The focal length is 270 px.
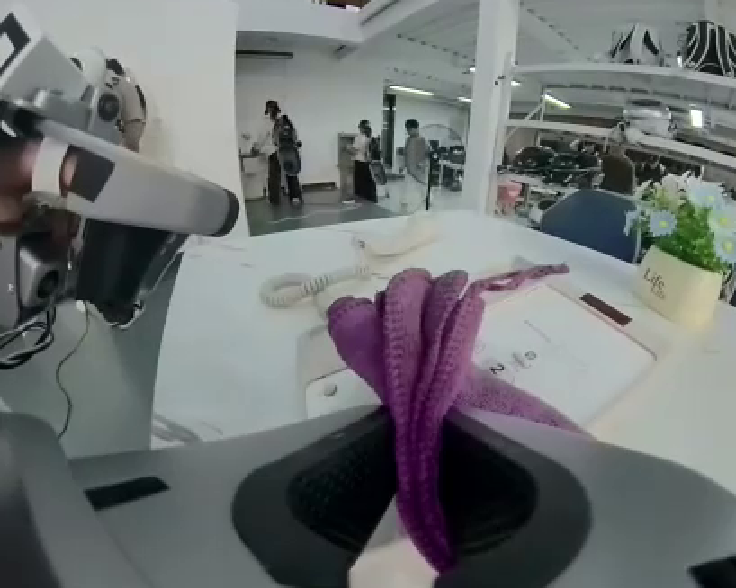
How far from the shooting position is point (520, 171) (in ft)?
5.691

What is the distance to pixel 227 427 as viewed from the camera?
0.166 m

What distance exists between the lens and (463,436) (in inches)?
3.10

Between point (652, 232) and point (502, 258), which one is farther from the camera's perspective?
point (502, 258)

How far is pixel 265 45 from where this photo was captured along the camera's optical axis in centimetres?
317.6

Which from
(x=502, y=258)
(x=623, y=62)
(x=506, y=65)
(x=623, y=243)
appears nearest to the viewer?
(x=502, y=258)

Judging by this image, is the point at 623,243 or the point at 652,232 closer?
the point at 652,232

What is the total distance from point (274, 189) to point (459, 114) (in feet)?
13.088

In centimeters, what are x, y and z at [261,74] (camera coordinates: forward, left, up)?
(359.3, 188.0, 347.1)

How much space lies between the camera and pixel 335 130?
4643mm

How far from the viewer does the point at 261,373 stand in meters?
0.209

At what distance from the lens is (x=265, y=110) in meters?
3.878

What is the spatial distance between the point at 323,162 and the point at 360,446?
5.476 m

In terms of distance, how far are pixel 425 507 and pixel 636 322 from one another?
32.7cm

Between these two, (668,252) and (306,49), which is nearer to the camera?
(668,252)

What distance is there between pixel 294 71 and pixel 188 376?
533.3 centimetres

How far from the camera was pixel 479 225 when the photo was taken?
583mm

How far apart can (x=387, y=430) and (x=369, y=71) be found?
597.0 centimetres

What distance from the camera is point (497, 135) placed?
1794 mm

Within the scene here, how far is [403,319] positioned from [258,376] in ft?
0.505

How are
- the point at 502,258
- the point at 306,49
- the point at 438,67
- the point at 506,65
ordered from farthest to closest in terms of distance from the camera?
1. the point at 438,67
2. the point at 306,49
3. the point at 506,65
4. the point at 502,258

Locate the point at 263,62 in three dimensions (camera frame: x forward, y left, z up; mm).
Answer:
(3487, 1859, 3653)

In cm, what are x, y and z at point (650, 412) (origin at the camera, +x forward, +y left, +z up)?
(13.2, -20.8, -9.9)
